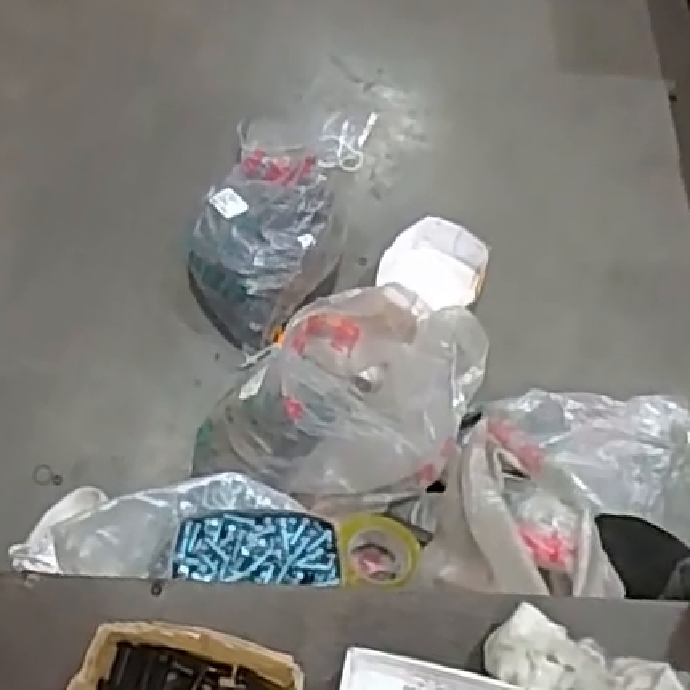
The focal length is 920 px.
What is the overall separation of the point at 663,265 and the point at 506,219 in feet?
0.962

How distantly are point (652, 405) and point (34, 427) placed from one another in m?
0.943

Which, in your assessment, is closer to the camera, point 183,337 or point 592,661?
point 592,661

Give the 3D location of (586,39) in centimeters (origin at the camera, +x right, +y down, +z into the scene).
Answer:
(46.8, -59.7, 183.6)

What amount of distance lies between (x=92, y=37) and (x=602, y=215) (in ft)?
3.378

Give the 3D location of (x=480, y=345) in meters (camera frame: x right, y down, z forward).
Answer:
(0.183, 0.001, 1.280)

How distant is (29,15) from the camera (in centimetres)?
170.1

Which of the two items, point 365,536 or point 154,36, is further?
point 154,36

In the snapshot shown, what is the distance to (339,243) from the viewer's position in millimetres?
1481

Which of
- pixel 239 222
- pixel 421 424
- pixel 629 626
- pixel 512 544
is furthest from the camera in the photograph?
pixel 239 222

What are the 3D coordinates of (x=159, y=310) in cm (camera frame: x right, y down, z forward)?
(-31.6, -5.9, 154.6)

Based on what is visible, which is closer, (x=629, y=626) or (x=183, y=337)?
(x=629, y=626)

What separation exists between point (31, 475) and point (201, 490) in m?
0.422

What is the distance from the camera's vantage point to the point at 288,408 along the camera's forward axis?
1.238 metres

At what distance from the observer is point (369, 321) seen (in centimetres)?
126.0

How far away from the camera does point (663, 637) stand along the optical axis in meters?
0.701

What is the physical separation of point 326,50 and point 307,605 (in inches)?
56.13

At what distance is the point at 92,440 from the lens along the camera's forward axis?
4.490ft

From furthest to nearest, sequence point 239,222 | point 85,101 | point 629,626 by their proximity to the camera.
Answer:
point 85,101, point 239,222, point 629,626

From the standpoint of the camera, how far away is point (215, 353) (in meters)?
1.463

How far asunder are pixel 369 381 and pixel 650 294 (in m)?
0.607

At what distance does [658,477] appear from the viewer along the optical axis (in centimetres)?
142.8

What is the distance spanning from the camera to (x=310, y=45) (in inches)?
72.48
